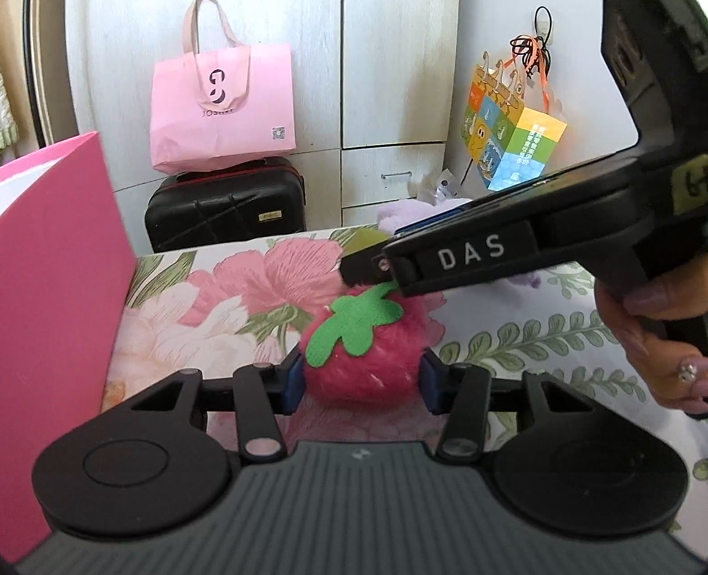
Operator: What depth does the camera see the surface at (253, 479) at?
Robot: 50 millimetres.
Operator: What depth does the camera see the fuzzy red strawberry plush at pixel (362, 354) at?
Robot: 130 millimetres.
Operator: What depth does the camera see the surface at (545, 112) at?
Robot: 514 millimetres.
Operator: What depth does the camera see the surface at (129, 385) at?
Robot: 146 millimetres.
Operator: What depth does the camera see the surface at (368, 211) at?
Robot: 1035 millimetres.
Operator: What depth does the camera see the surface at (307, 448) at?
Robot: 60 millimetres.
